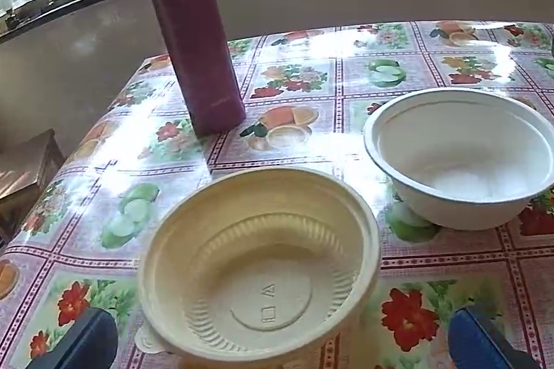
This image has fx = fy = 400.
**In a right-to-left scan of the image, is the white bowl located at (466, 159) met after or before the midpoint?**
before

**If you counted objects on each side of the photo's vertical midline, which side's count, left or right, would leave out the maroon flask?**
right

